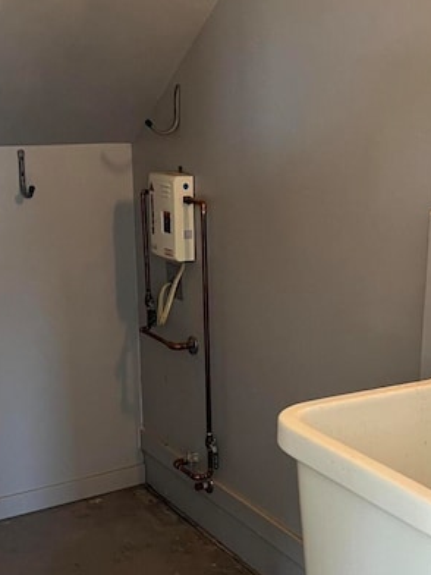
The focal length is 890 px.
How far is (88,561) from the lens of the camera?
8.93 feet

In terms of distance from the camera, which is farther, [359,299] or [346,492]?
[359,299]

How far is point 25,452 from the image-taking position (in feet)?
9.95

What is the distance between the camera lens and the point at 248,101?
93.3 inches

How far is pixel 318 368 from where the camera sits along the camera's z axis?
87.3 inches

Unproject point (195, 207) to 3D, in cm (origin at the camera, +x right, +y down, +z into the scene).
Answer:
(-6, -23, 265)

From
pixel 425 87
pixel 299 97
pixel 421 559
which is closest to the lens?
pixel 421 559

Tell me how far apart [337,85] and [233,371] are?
0.93 m

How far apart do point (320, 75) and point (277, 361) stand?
2.43 feet

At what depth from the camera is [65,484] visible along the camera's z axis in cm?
312

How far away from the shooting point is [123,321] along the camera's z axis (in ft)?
10.4

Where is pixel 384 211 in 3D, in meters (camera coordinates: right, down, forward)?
(0.37, -0.16, 1.94)

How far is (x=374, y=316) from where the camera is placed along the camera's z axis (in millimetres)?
2002

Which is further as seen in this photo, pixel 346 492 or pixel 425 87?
pixel 425 87

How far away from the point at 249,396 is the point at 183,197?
612mm

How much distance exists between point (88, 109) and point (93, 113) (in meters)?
0.03

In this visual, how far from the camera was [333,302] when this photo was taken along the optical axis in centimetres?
214

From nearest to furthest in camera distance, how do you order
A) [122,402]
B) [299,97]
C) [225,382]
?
[299,97] < [225,382] < [122,402]

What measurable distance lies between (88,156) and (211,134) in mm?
588

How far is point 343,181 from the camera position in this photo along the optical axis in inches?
80.9

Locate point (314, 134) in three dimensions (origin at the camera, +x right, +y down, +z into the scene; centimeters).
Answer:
(23, -36, 213)

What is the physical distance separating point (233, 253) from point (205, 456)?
0.70 m

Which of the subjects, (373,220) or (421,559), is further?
(373,220)
